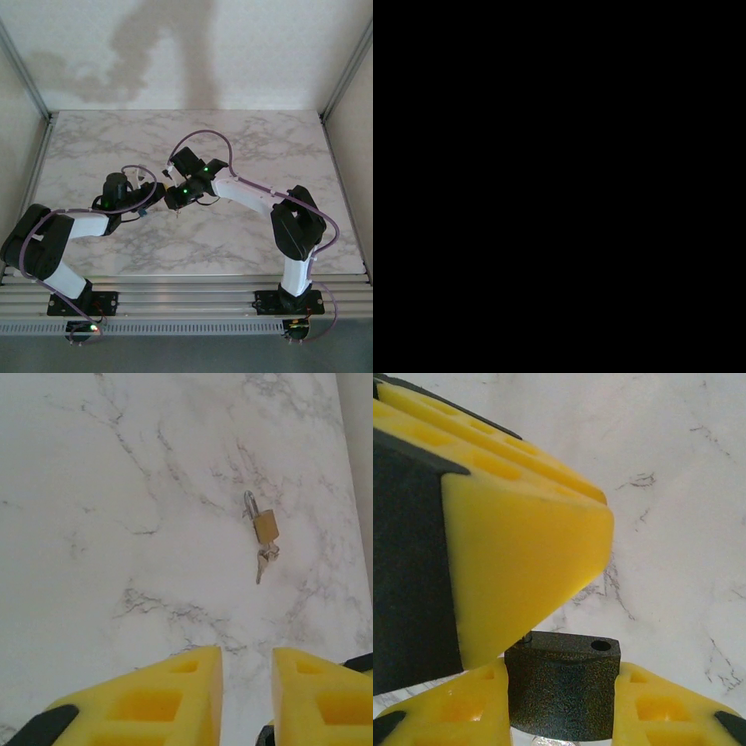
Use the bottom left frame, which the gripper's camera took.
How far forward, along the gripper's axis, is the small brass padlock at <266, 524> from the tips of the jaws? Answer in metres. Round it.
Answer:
0.23 m.
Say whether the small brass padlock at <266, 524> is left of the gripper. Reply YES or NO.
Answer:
NO.
